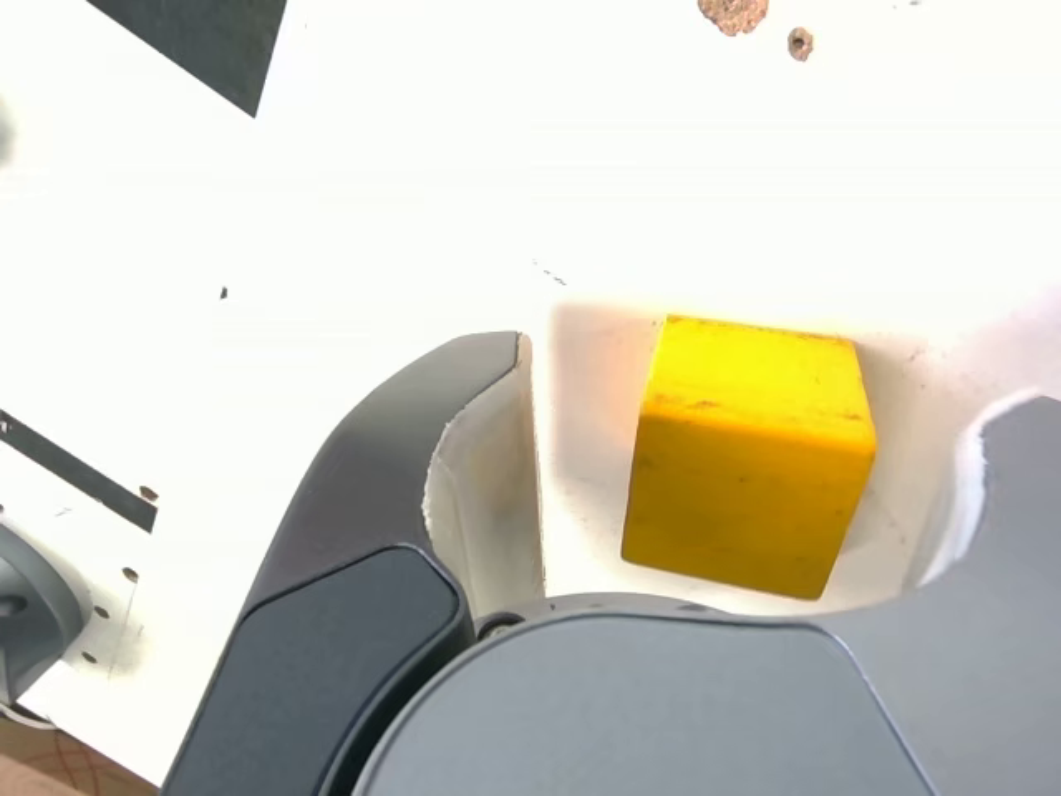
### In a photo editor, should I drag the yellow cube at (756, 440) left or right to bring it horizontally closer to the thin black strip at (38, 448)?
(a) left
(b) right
(a)

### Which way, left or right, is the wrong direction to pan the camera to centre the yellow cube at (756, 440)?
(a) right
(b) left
(b)

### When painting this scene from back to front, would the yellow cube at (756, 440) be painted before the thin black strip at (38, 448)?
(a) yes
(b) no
(b)

